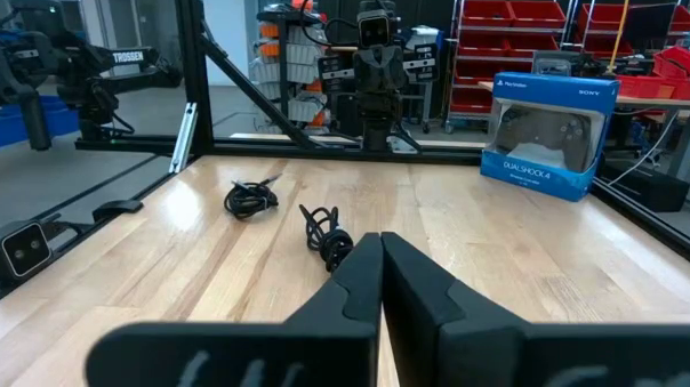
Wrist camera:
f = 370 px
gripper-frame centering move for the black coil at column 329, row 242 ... 0.9 in left, 5.5 in down
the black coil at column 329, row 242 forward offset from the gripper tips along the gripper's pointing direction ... 9.6 in
